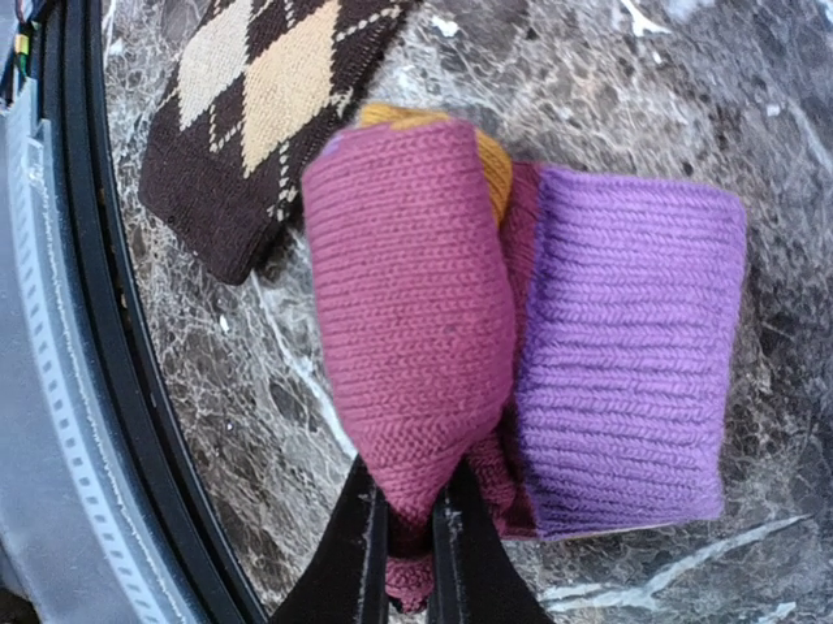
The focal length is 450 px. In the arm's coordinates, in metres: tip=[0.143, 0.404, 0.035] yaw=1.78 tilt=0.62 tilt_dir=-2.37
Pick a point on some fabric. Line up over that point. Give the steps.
Fabric: at (270, 77)
Going straight down, the gripper lands at: (409, 471)
Gap right in the image: about -0.049 m
Gap up in the image: about 0.093 m
Image right, in the arm's axes = (cos(yaw), sin(yaw)) = (cos(1.78), sin(1.78)) = (-0.208, 0.978)
Image up, in the arm's axes = (-sin(yaw), cos(yaw)) = (-0.978, -0.208)
Move = gap right * image right + gap up * image up = -0.049 * (-0.208, 0.978) + 0.093 * (-0.978, -0.208) = (-0.081, -0.067) m
Target = tip + move = (0.143, 0.404) + (-0.081, -0.067) = (0.062, 0.337) m
Length of the move = sqrt((-0.081)^2 + (-0.067)^2) = 0.105 m
Lined up to begin with (within 0.02 m)? 0.105 >= 0.02, so no
